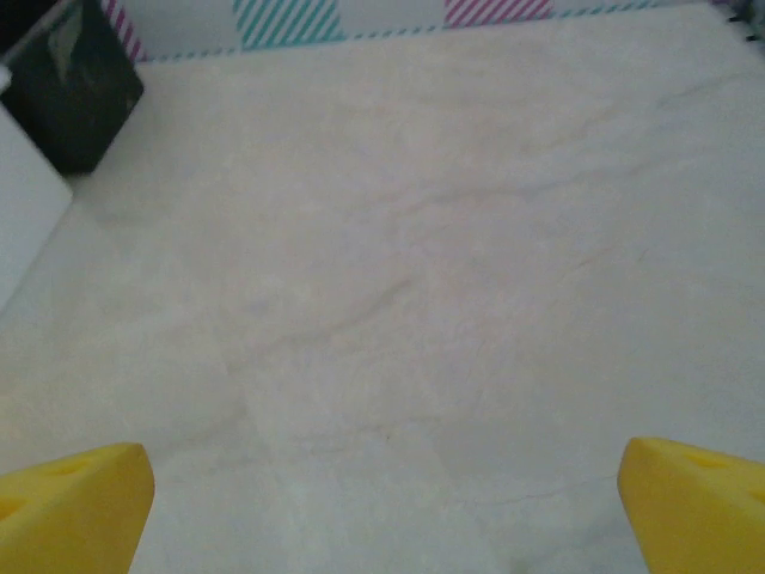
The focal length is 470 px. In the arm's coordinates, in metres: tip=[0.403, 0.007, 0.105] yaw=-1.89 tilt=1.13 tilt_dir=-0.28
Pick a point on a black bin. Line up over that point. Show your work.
Black bin: pixel (72, 84)
Going straight down, the gripper lands at: (405, 546)
Gap right in the picture ≈ -0.190 m
Gap up in the picture ≈ 0.244 m
Picture right, in the arm's axes = (cos(yaw), sin(yaw)) = (cos(-1.89), sin(-1.89)) = (-0.314, -0.949)
Picture up, in the arm's axes = (-sin(yaw), cos(yaw)) = (0.949, -0.314)
Move = gap right · picture right + gap up · picture up = -0.190 · (-0.314, -0.949) + 0.244 · (0.949, -0.314) = (0.291, 0.104) m
Target = tip + move = (0.403, 0.007) + (0.291, 0.104) = (0.694, 0.111) m
Length of the move = √(0.291² + 0.104²) = 0.309 m
Lined up already (within 0.02 m)? 0.309 ≥ 0.02, so no
